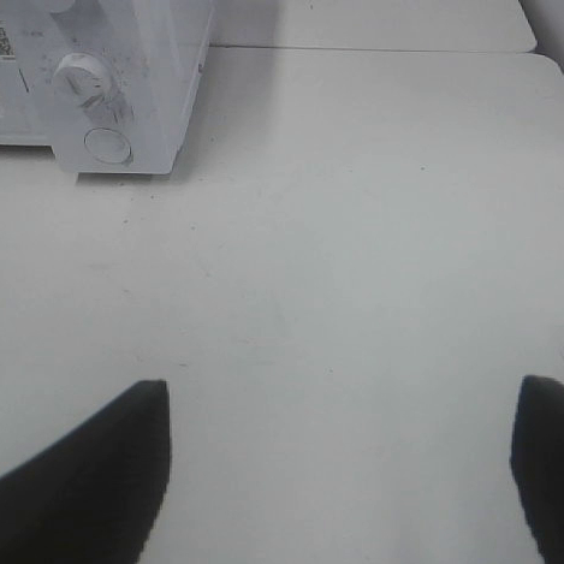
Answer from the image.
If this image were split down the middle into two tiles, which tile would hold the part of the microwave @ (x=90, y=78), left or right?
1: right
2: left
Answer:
2: left
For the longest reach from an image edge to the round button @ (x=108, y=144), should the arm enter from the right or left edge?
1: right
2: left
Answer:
1: right
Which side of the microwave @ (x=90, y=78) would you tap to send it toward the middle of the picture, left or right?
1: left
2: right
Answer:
1: left
